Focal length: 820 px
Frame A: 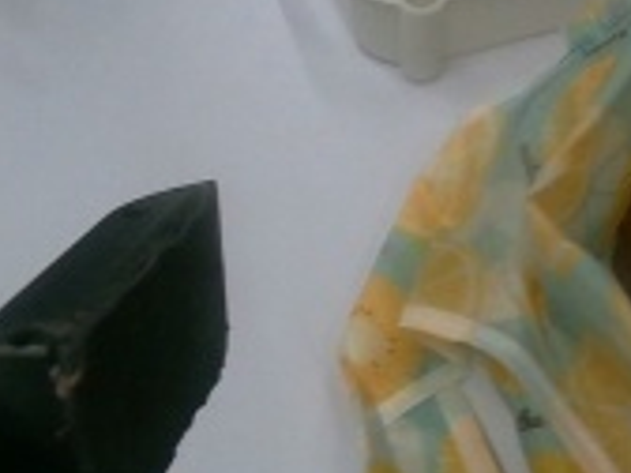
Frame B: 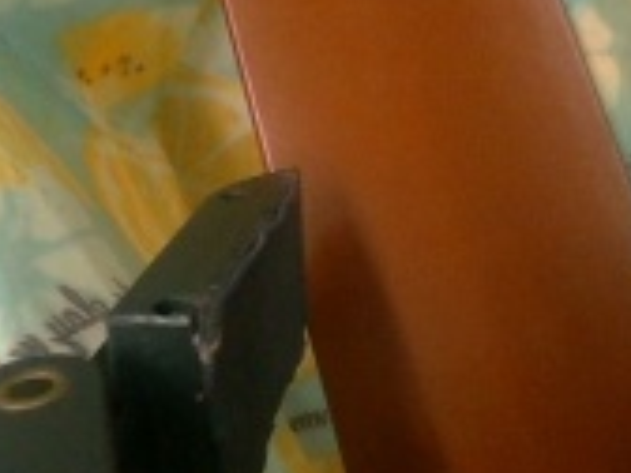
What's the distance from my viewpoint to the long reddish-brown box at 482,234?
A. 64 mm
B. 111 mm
B
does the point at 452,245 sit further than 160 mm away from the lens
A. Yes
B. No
B
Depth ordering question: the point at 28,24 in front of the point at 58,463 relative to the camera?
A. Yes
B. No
B
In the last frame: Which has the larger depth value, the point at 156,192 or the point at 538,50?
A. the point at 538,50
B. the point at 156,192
B
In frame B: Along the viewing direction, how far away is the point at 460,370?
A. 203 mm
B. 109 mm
B
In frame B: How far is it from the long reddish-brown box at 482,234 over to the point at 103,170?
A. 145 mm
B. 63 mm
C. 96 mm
B
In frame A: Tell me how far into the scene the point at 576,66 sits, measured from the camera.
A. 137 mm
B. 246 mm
B
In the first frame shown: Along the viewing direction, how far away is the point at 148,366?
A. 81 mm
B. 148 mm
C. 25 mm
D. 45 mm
A
